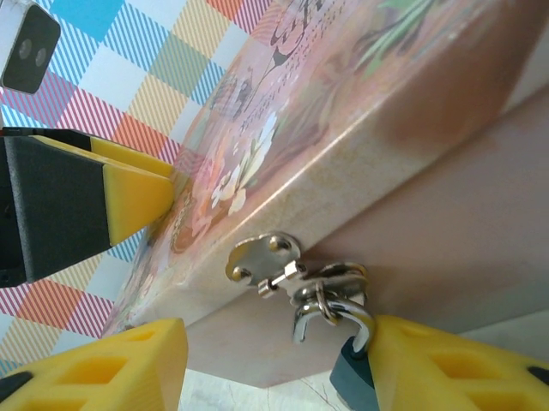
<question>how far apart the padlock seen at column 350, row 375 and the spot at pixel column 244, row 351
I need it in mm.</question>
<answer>55 mm</answer>
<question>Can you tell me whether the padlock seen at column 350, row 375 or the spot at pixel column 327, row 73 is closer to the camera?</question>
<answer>the spot at pixel column 327, row 73</answer>
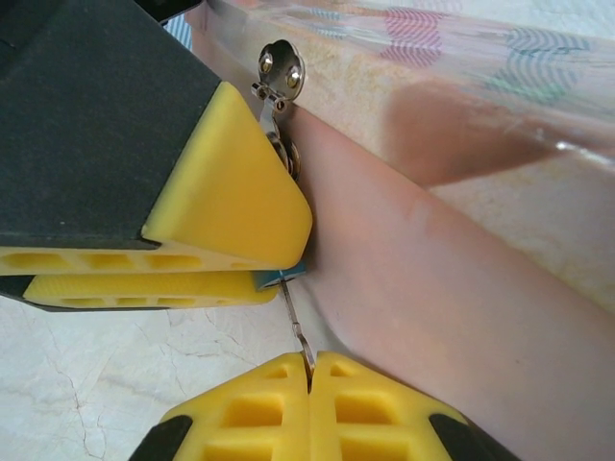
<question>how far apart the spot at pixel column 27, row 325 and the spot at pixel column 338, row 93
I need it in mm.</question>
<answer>314 mm</answer>
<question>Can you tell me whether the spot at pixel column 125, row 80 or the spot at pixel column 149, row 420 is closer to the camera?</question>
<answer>the spot at pixel column 125, row 80</answer>
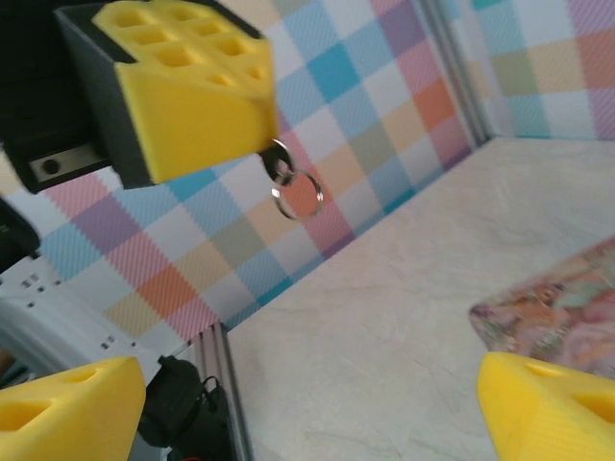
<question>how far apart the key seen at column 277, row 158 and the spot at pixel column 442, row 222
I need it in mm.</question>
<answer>608 mm</answer>
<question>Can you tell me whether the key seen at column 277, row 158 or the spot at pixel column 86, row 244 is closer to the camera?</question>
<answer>the key seen at column 277, row 158</answer>
